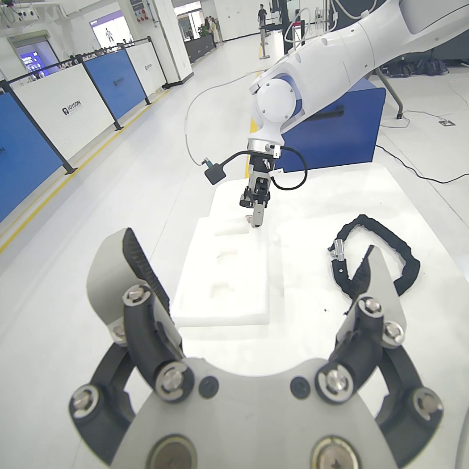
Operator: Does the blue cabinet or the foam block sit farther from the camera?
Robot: The blue cabinet.
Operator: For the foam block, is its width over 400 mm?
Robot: No.
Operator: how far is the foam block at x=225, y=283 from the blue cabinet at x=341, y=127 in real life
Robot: Approximately 649 mm.
